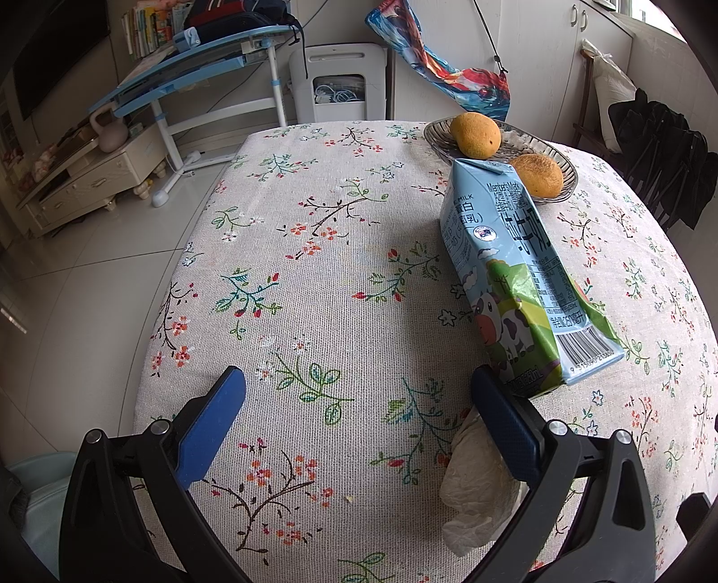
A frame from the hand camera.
From the viewpoint of this shot, is the point at [241, 249] under 3.6 inches away? True or false? false
Which of these is closer to the viewer: the point at [581, 361] or the point at [179, 199]? Reply in plain English. Closer: the point at [581, 361]
Find the distance between the point at [461, 348] and the point at [581, 361]. In inches, please. Reply in plain English. 2.2 inches
Which one is more in the foreground, the point at [511, 498] or the point at [250, 387]? Reply in plain English. It looks like the point at [511, 498] is nearer.
